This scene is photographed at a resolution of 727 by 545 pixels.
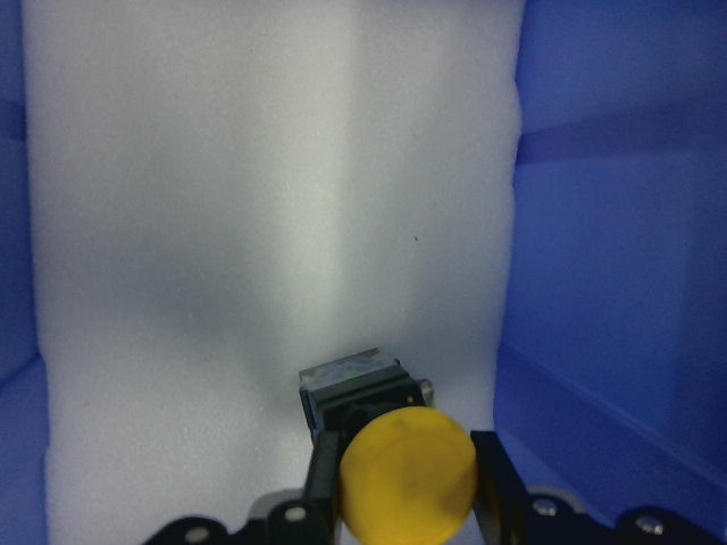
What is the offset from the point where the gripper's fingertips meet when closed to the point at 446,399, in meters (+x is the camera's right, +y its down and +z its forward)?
(0.021, -0.006, 0.056)

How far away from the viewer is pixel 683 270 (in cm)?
13.3

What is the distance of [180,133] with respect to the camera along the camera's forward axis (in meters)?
0.180

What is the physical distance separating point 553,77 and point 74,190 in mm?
168

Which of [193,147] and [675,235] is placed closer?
[675,235]

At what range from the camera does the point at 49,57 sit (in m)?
0.168

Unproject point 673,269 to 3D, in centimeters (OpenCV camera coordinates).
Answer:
(7.9, -0.1, 13.6)

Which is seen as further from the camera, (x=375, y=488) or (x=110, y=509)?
(x=110, y=509)

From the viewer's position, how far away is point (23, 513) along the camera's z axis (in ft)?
0.547

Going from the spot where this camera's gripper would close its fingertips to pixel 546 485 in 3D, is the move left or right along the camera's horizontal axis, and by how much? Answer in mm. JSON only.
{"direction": "right", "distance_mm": 31}

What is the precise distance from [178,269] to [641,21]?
163 millimetres

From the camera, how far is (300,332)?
0.199m

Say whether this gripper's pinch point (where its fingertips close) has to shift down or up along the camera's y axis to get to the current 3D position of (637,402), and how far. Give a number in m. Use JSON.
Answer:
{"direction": "up", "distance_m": 0.021}

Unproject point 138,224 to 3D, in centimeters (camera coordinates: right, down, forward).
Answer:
(-7.8, -1.7, 18.1)

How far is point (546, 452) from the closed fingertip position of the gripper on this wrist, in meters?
0.059

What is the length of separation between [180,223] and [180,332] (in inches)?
1.53

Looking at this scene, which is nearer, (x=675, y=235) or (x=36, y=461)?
(x=675, y=235)

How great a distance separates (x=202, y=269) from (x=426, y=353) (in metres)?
0.092

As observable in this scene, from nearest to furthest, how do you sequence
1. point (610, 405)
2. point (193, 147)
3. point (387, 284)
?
point (610, 405) → point (193, 147) → point (387, 284)

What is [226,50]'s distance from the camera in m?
0.180

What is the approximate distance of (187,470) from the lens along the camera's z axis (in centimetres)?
19.6

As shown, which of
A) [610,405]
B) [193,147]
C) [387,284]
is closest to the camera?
[610,405]

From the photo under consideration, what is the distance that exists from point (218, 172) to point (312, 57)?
0.052m

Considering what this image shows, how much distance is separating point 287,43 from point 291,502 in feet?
0.483

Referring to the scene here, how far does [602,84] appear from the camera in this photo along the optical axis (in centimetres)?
16.2

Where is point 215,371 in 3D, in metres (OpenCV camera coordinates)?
(-0.055, 0.036, 0.194)

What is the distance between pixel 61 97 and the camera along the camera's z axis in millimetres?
171
